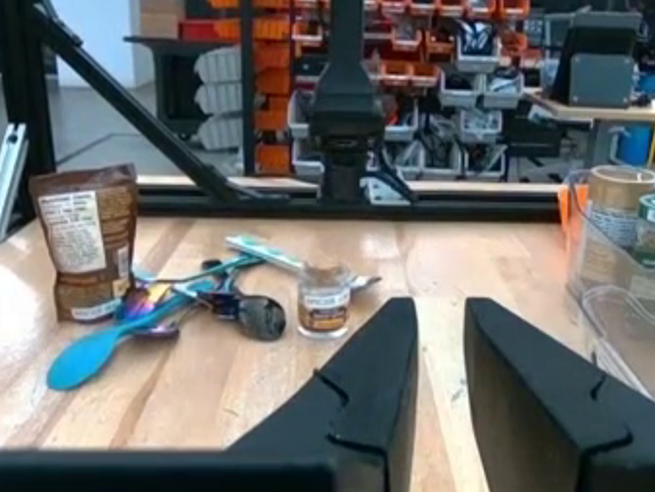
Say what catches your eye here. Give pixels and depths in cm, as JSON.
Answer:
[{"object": "brown pouch", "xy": [80, 242], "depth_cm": 49.0}]

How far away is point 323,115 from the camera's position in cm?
72.0

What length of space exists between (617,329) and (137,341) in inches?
14.64

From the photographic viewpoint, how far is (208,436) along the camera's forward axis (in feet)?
1.252

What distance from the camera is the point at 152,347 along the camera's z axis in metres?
0.478

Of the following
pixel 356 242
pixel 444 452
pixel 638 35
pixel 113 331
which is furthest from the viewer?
pixel 638 35

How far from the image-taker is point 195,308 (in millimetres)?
532

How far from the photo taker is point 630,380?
429mm

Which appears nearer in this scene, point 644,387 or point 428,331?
point 644,387

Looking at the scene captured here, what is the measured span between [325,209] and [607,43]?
5.884ft

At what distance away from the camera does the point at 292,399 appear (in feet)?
0.230

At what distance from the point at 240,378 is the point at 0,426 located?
0.466 ft

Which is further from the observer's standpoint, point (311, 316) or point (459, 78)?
point (459, 78)

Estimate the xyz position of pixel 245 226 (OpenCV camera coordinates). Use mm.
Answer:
(-91, -23, 723)

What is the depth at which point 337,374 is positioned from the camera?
3.01 inches

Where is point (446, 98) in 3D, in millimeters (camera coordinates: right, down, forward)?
(426, -529, 2204)

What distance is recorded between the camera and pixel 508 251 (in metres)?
0.656

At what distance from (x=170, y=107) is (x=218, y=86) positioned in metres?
0.916
